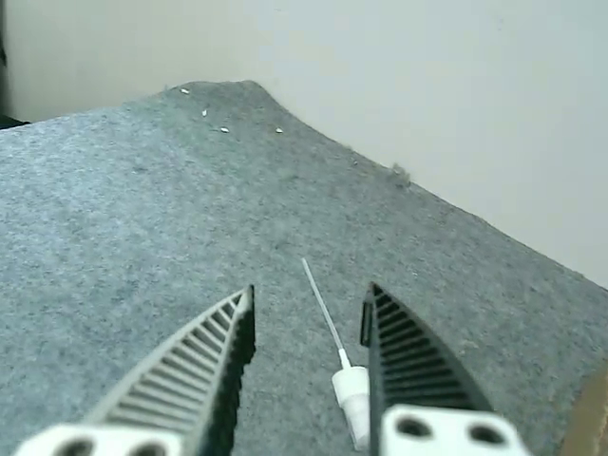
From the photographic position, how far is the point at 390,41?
451 millimetres

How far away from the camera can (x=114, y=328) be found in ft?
0.867

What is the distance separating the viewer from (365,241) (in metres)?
0.389

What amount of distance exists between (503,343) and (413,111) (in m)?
0.259

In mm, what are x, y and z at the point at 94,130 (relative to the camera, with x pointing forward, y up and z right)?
(433, 100, -209)

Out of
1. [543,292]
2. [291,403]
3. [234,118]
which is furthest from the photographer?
[234,118]

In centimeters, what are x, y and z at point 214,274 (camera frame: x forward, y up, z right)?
(31.6, -3.3, -6.5)

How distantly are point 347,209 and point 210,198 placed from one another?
0.133m

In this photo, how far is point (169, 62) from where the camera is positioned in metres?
0.659

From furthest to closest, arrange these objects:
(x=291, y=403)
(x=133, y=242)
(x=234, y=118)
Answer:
(x=234, y=118) > (x=133, y=242) > (x=291, y=403)

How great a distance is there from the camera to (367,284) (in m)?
0.345

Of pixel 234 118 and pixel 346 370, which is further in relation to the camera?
pixel 234 118

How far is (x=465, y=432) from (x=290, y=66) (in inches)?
20.54

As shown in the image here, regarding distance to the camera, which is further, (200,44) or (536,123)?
(200,44)

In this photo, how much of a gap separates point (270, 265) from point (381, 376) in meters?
0.246

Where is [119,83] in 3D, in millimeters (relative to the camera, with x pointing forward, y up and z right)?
(757, 258, -322)

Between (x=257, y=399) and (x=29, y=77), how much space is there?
99.4 cm

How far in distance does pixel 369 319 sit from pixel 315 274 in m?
0.221

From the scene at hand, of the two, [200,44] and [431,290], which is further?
[200,44]

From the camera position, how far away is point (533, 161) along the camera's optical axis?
42.0 cm

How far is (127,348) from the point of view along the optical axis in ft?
0.839

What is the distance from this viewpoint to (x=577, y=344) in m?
0.348

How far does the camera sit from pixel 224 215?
14.71 inches
